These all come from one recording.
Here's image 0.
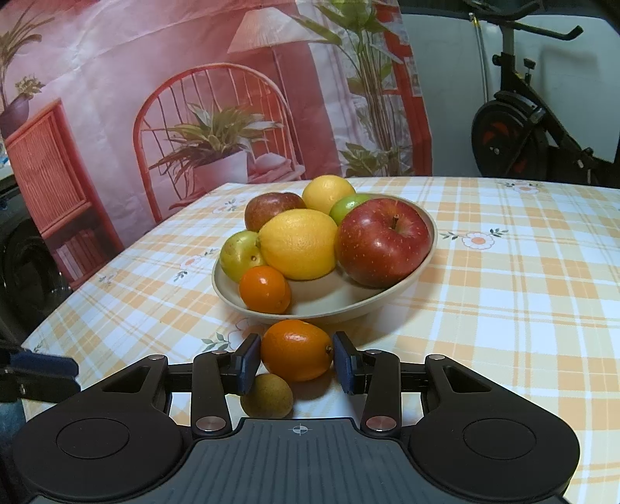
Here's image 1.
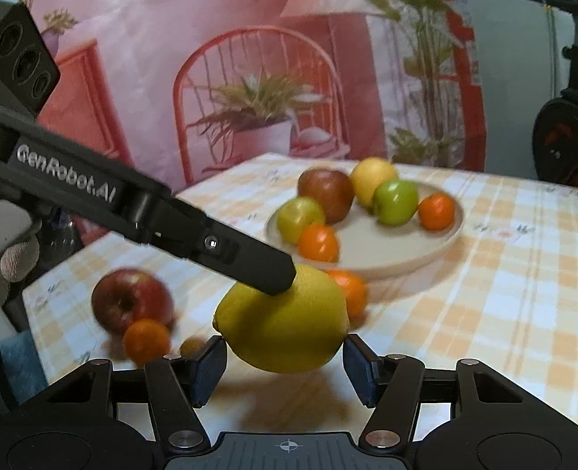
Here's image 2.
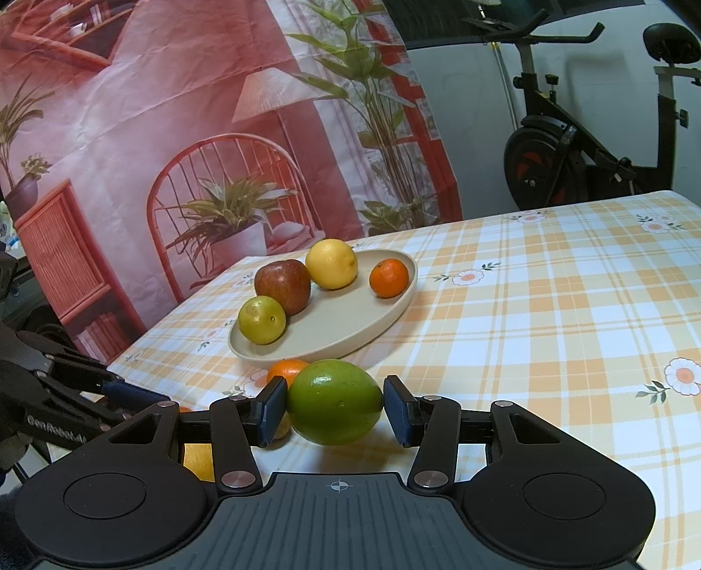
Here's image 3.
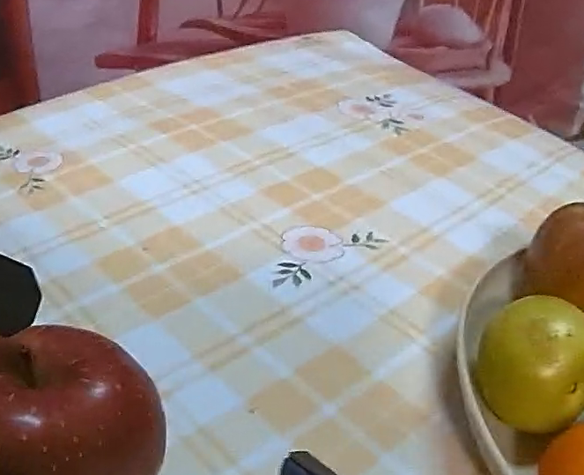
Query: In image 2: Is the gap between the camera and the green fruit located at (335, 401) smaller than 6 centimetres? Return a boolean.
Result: False
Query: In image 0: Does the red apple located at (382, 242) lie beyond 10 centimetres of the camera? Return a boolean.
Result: True
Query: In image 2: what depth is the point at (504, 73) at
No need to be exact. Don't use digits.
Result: One hundred fifteen centimetres.
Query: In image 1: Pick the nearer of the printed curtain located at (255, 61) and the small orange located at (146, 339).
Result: The small orange.
